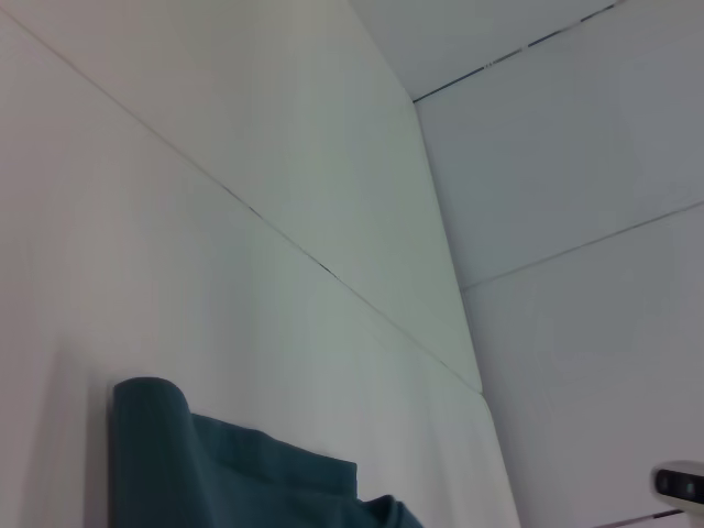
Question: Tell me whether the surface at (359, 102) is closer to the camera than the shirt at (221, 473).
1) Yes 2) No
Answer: 2

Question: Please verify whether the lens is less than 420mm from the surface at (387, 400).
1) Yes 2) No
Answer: 2

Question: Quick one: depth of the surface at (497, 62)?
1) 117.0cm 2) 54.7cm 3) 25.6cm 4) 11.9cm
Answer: 1

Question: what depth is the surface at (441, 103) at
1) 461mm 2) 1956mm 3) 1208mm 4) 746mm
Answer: 3

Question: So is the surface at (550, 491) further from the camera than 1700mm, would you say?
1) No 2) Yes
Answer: 1

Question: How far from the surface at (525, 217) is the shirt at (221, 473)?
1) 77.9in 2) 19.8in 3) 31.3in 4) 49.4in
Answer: 3

